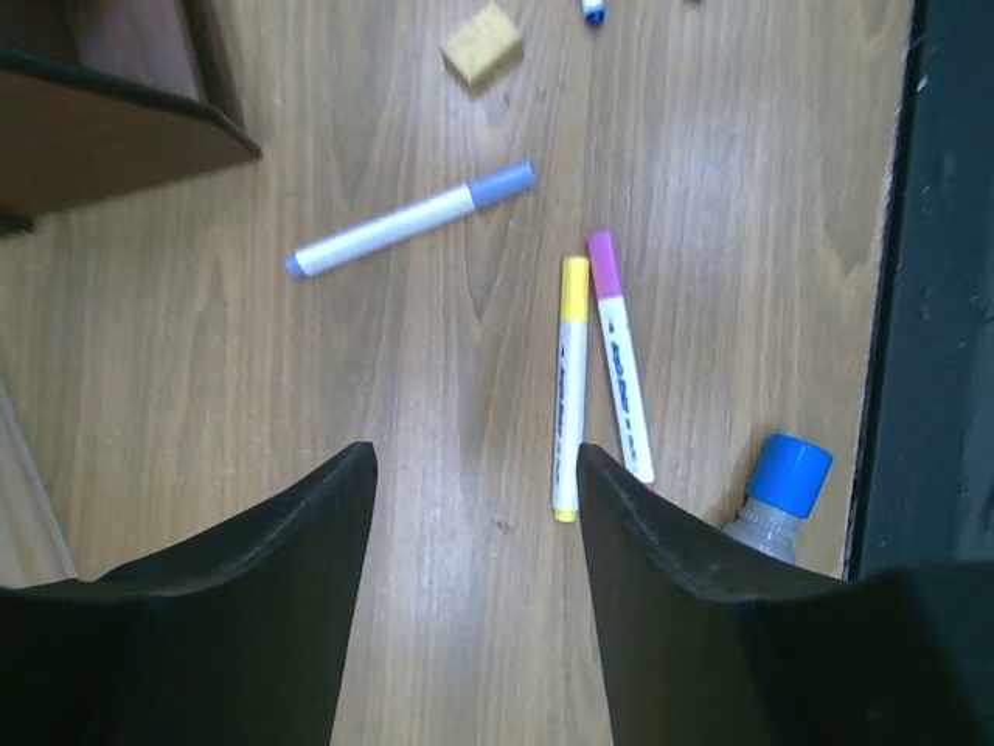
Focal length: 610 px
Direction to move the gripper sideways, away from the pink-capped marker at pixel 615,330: left.
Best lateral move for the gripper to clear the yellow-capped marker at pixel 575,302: left.
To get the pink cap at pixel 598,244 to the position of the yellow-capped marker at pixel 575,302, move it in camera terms 1.0 cm left, 2.6 cm down and 0.2 cm forward.
